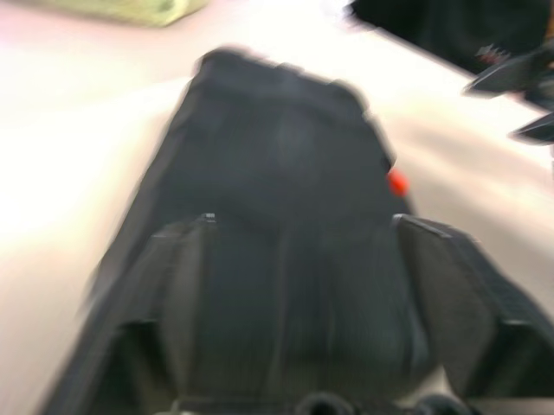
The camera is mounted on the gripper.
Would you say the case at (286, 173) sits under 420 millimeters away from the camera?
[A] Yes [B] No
A

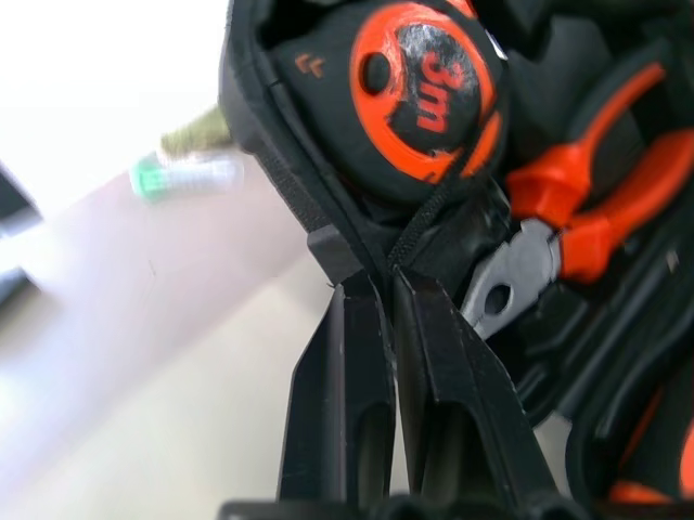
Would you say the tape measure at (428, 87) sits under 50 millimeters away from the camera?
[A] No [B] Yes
A

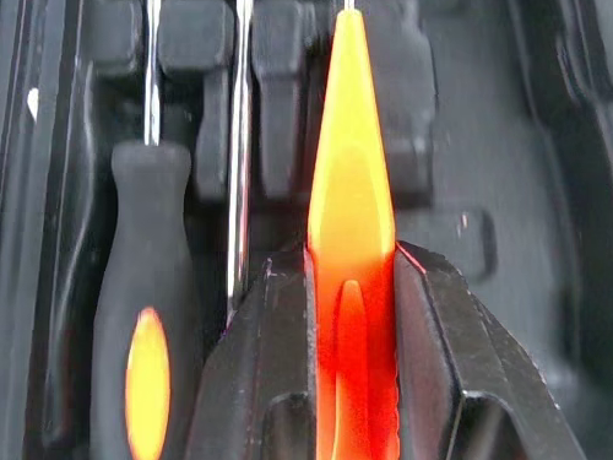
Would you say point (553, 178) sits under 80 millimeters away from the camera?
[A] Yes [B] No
B

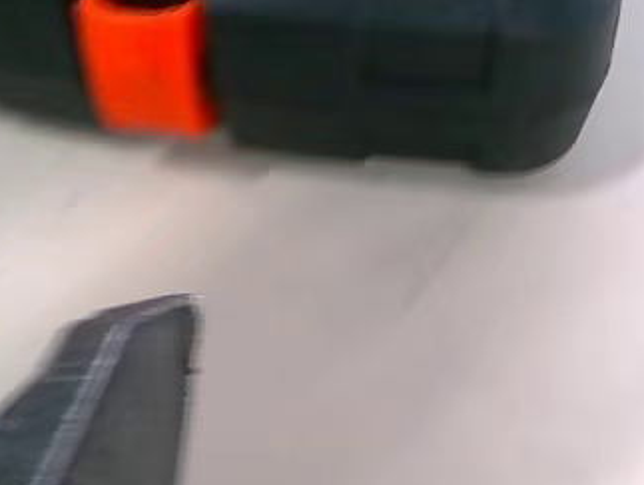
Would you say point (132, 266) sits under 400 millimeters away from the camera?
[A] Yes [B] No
A

